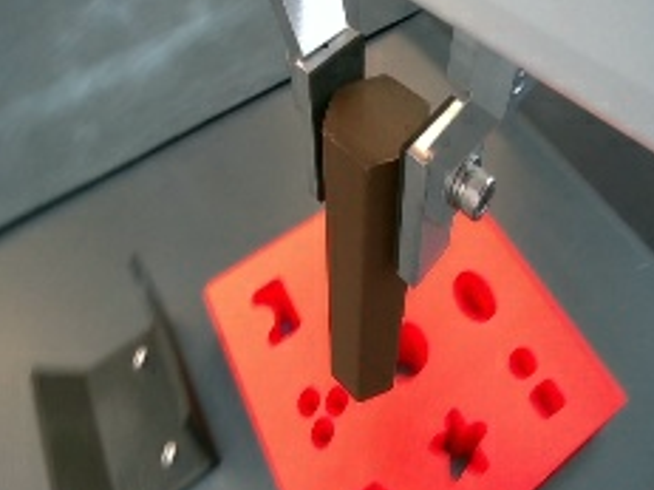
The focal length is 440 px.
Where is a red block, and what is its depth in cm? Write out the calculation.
Pixel: (496, 386)
Edge pixels: (275, 475), (537, 277)
Size in the image = sqrt((537 - 275)**2 + (475 - 277)**2) = 328 px
Real size ~ 22.9 cm
Depth = focal length * real size / size in the image = 440 * 22.9 / 328 = 30.7 cm
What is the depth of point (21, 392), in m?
0.373
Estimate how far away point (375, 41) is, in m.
0.559
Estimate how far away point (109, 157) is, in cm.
47.0
